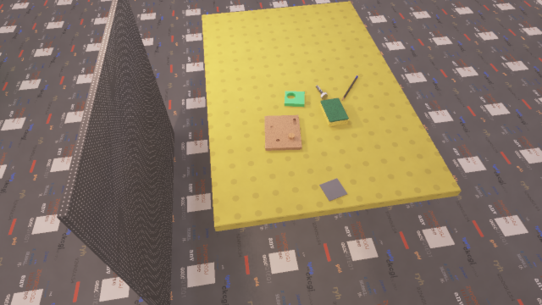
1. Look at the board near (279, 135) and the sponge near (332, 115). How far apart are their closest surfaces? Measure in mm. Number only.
82
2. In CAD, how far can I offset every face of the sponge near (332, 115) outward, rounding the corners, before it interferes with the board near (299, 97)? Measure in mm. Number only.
51
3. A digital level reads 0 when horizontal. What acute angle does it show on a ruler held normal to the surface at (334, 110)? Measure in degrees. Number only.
90
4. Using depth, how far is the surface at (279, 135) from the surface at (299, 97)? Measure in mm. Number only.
183
